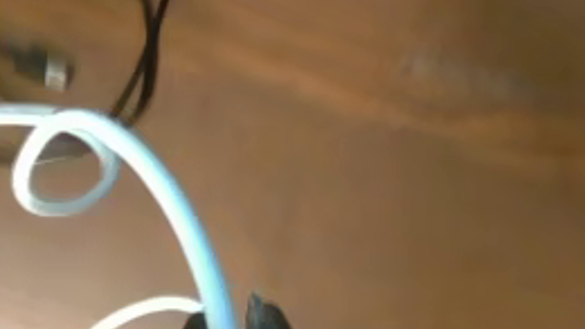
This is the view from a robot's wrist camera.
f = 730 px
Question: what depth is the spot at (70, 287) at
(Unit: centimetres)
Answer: 41.6 cm

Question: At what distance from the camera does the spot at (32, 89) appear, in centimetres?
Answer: 42.9 cm

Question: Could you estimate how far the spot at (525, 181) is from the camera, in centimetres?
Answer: 44.8 cm

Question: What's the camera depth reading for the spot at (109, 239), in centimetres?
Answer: 42.1 cm

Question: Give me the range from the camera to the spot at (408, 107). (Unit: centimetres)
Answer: 44.8 cm

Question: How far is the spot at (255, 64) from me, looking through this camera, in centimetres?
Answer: 44.3 cm

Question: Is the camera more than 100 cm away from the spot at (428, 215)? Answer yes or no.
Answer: no

